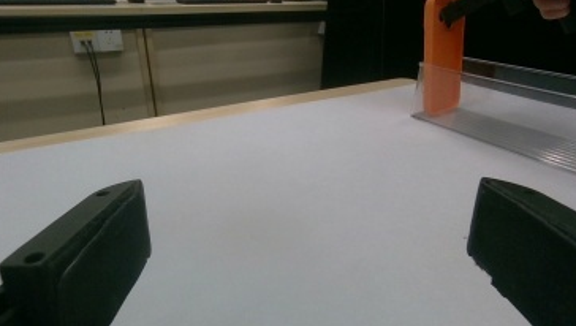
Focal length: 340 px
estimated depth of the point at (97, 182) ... 30.3 cm.
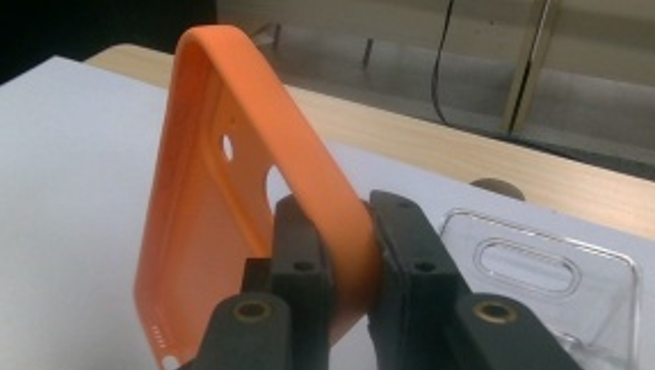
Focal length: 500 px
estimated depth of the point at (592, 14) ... 133.7 cm.
